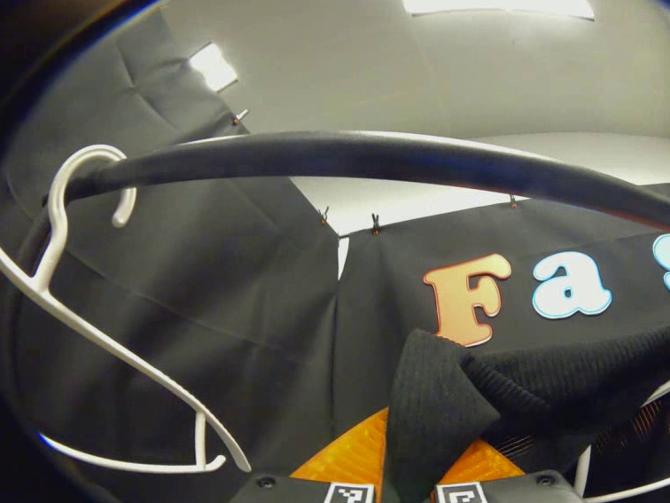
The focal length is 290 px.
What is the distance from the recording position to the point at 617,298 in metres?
0.454

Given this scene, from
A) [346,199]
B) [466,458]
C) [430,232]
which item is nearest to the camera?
[466,458]

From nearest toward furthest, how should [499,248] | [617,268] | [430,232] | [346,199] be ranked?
[617,268] → [499,248] → [430,232] → [346,199]

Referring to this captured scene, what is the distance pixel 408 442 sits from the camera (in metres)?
0.071

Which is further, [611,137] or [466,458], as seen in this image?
[611,137]

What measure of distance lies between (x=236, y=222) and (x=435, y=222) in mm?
685

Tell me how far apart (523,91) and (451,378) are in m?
1.495

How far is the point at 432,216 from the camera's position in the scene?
3.342ft

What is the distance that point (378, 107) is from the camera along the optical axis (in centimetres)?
124.4

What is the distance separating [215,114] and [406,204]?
2.820ft

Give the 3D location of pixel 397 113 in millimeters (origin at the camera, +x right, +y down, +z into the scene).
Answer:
(267, -801, 1259)

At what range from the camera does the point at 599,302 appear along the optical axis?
1.573 feet

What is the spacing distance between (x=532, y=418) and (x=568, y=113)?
163.6 centimetres

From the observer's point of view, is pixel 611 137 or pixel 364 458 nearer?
pixel 364 458

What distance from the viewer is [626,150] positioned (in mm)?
751

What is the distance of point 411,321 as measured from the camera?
0.801 meters

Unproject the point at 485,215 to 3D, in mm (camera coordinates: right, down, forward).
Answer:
(516, -155, 885)

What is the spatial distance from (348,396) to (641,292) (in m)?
0.920

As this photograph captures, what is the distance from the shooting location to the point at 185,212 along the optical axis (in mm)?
602

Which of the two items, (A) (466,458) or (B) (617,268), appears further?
(B) (617,268)

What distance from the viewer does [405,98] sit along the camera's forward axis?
116.1 cm

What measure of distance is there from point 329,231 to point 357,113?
725mm

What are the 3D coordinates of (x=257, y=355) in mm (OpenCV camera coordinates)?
(-204, 278, 641)
